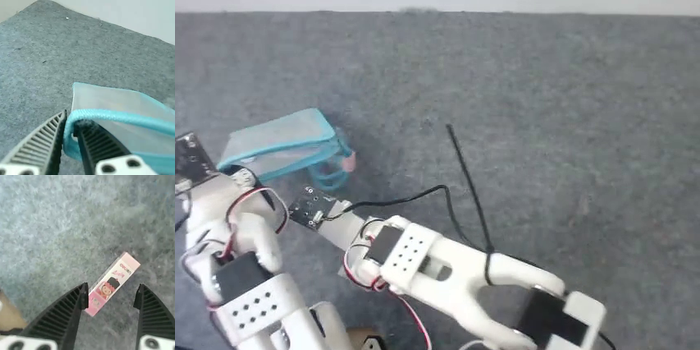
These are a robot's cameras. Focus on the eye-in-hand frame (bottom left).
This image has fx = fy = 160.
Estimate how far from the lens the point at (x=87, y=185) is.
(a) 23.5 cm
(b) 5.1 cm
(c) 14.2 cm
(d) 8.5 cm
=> c
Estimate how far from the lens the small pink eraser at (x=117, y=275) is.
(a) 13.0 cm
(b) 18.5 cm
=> a
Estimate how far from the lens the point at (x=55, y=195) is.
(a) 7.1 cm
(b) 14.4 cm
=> b
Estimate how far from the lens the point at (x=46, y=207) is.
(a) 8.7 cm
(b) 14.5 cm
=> b
